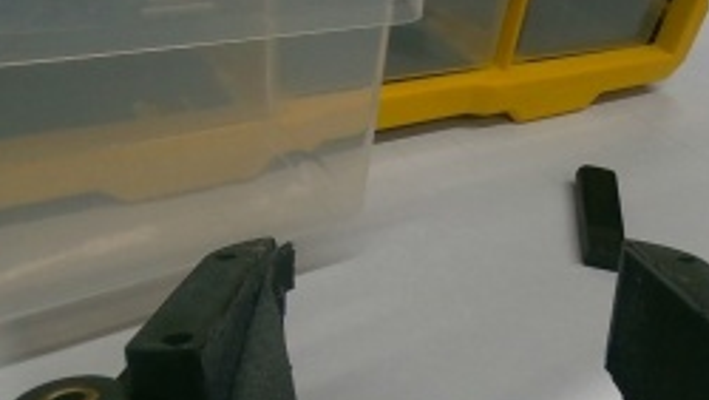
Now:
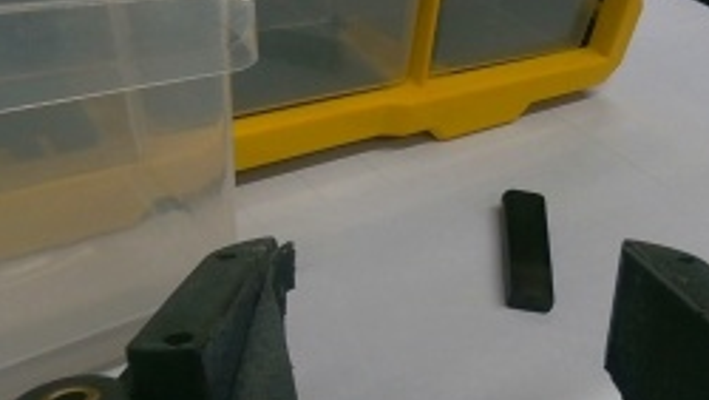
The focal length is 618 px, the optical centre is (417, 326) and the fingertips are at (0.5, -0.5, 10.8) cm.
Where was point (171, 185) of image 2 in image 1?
[303, 140]
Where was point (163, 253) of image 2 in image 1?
[292, 200]
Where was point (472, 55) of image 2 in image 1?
[549, 46]
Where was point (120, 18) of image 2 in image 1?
out of view
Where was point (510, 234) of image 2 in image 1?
[585, 203]
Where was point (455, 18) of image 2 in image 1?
[539, 10]
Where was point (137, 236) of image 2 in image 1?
[268, 185]
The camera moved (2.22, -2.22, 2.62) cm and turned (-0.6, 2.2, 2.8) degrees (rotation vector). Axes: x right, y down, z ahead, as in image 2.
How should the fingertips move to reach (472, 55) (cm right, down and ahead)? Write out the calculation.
Match in image 1: (549, 46)
Lens distortion: small
Corrected for the turn = (549, 46) rotated by (0.6, -2.2, -2.8) degrees = (511, 35)
Disparity in x = 511 - 472 = 39 px
Pixels from centre = 511 - 417 = 94 px
Depth = (focal length * move right - pixels from centre * move ahead) / disparity = (618 * 2.22 - 94 * 2.62) / 39 = (1371.96 - 246.28) / 39 = 1125.68 / 39 = 28.9 cm
Right of the camera = (x - centre x) * depth / focal length = (472 - 417) * 28.9 / 618 = 2.6 cm
Down from the camera = (y - centre y) * depth / focal length = (55 - 326) * 28.9 / 618 = -12.7 cm
From the fingertips = (right, down, depth) - fingertips = (2.6, -12.7, 28.9) - (0.5, -0.5, 10.8) = (2.1, -12.2, 18.1) cm
Between the fingers? no
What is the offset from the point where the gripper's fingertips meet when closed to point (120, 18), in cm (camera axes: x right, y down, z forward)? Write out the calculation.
Match in image 1: out of view, so can't triangulate
Depth by eye ~ 10.2 cm
Right of the camera ~ -5.0 cm
Down from the camera ~ -5.2 cm
From the fingertips = (right, down, depth) - fingertips = (-5.0, -5.2, 10.2) - (0.5, -0.5, 10.8) = (-5.5, -4.7, -0.6) cm
Between the fingers? no
